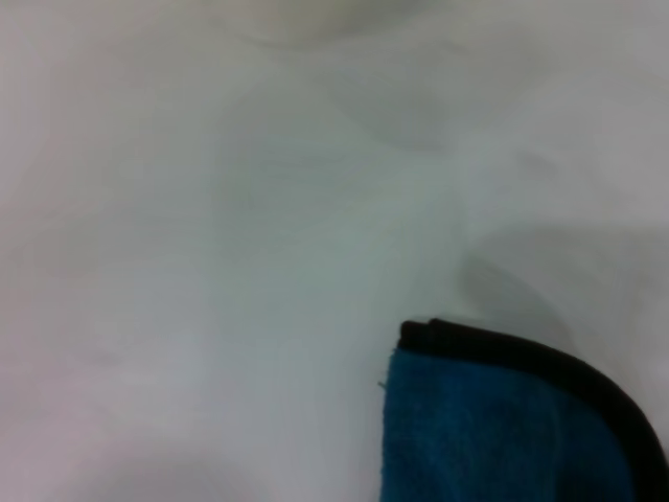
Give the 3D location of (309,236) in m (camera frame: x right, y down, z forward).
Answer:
(-0.011, -0.006, 0.224)

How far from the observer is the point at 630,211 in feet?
0.777

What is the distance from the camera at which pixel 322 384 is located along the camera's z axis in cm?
21.6

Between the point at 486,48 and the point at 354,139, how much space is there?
0.063m

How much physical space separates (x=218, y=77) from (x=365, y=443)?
0.139 meters

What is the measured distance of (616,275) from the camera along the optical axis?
230 mm

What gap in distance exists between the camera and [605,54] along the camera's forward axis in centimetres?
24.7

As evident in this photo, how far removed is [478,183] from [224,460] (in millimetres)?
131

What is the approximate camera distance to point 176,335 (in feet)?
0.704

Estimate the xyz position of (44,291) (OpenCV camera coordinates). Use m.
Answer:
(-0.099, 0.013, 0.213)

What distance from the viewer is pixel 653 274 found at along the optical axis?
0.232m

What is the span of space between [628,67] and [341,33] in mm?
112

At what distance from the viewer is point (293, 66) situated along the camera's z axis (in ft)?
0.767

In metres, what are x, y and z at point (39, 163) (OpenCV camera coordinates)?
(-0.104, -0.031, 0.220)

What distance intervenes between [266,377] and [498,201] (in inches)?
4.11

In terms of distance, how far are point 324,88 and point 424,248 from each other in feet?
0.228

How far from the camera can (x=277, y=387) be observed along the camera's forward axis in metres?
0.215

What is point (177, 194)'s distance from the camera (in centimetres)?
22.2
